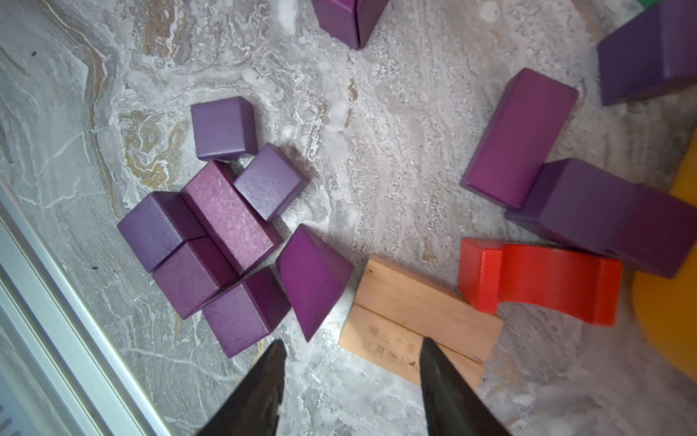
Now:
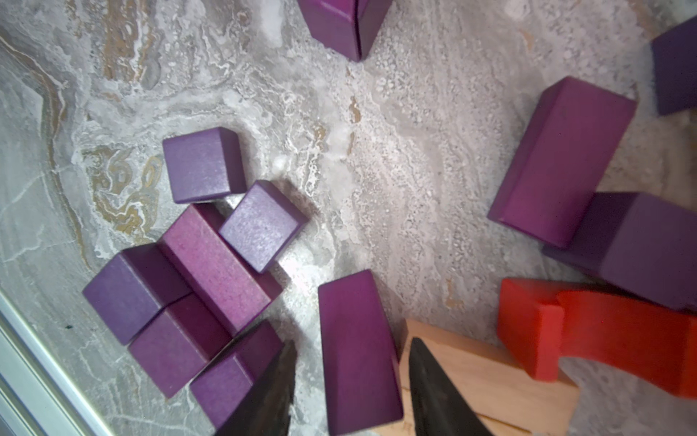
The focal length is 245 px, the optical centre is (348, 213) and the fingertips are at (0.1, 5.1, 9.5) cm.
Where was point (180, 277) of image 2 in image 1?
[198, 221]
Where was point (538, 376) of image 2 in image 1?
[478, 309]
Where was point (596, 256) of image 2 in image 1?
[538, 210]
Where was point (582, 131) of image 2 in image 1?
[535, 112]
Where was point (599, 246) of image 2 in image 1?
[541, 202]
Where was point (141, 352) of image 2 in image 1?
[162, 278]
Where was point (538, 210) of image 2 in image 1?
[498, 176]
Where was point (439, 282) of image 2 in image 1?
[417, 239]
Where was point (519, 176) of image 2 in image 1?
[484, 147]
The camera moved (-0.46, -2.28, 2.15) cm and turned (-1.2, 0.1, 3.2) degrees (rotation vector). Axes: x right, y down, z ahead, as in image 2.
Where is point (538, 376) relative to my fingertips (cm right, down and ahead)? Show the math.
In image 1: (478, 309)
Lens distortion: small
With the camera's turn undone = (478, 309) rotated by (1.2, -0.1, -3.2) degrees = (481, 296)
Shift in y = 296 - 376 = -80 px
Pixels from centre = 296 - 213 = 83 px
Depth = (focal length * move down - pixels from centre * move ahead) / shift = (245 * (-2.28) - 83 * 2.15) / (-80) = (-558.6 - 178.45) / (-80) = -737.05 / (-80) = 9.2 cm
Right of the camera ~ 7.2 cm
Down from the camera ~ 5.7 cm
From the fingertips = (right, down, depth) - fingertips = (7.2, 5.7, 9.2) - (0.1, 5.1, 9.5) = (7.1, 0.6, -0.3) cm
Is that point where the fingertips would close? no
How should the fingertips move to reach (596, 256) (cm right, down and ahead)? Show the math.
In image 1: (538, 210)
Lens distortion: small
With the camera's turn undone = (538, 210) rotated by (1.2, -0.1, -3.2) degrees = (537, 194)
Shift in y = 194 - 256 = -62 px
Pixels from centre = 194 - 213 = -19 px
Depth = (focal length * move down - pixels from centre * move ahead) / shift = (245 * (-2.28) - (-19) * 2.15) / (-62) = (-558.6 - (-40.85)) / (-62) = -517.75 / (-62) = 8.4 cm
Right of the camera = (x - centre x) * depth / focal length = (596 - 348) * 8.4 / 245 = 8.5 cm
Down from the camera = (y - centre y) * depth / focal length = (256 - 213) * 8.4 / 245 = 1.5 cm
From the fingertips = (right, down, depth) - fingertips = (8.5, 1.5, 8.4) - (0.1, 5.1, 9.5) = (8.4, -3.6, -1.1) cm
Is that point where the fingertips would close? no
